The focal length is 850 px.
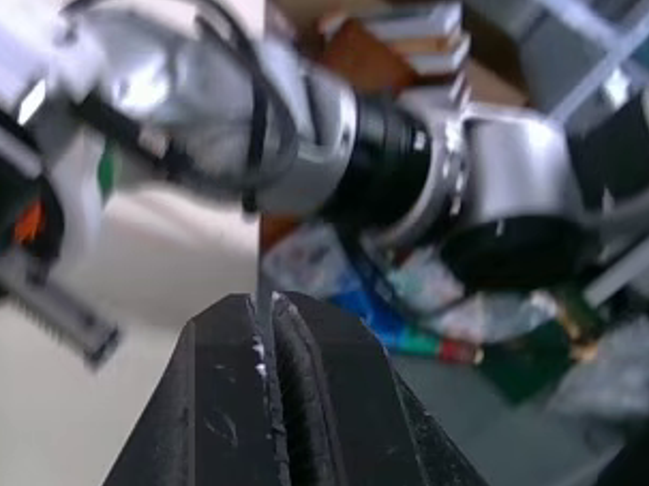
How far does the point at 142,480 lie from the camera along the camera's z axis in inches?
2.57

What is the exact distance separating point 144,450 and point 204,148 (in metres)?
0.232

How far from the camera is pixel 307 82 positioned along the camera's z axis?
0.323 metres

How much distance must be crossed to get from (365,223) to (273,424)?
0.974 ft

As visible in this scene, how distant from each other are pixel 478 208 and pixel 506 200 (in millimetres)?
11

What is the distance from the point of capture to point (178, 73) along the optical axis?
27.8 centimetres

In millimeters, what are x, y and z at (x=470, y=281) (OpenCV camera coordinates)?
(64, 17, 392)

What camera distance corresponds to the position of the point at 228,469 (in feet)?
0.209

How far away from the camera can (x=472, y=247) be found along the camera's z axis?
372 millimetres

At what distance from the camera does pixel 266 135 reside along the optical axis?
30.3 centimetres

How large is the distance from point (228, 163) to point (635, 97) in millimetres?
184

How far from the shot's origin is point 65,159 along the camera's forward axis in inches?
9.29

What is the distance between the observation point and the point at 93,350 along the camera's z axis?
215mm

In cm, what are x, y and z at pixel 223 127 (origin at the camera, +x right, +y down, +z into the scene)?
(-3.5, -4.0, 29.4)

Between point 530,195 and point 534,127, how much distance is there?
0.111ft

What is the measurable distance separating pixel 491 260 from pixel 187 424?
31.8 centimetres

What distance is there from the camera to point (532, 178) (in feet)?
1.207

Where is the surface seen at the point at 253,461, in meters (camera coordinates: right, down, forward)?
(-0.006, 0.017, 0.065)
